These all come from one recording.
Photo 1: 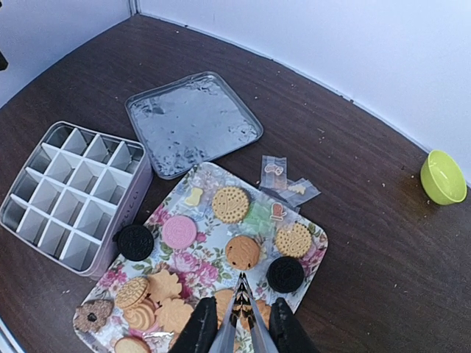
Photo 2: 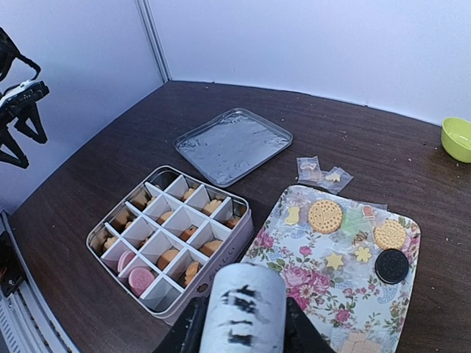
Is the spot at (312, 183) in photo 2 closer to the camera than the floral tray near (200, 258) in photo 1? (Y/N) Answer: N
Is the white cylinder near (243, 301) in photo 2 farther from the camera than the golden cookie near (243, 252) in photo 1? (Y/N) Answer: N
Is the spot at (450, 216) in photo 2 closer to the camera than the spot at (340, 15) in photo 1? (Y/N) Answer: Y
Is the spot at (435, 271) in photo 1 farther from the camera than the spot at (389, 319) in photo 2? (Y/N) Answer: Y
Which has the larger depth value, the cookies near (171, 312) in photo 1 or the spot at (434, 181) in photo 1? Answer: The spot at (434, 181) in photo 1
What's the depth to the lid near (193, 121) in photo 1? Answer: Approx. 0.403 m
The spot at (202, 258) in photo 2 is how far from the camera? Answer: Approx. 0.271 m
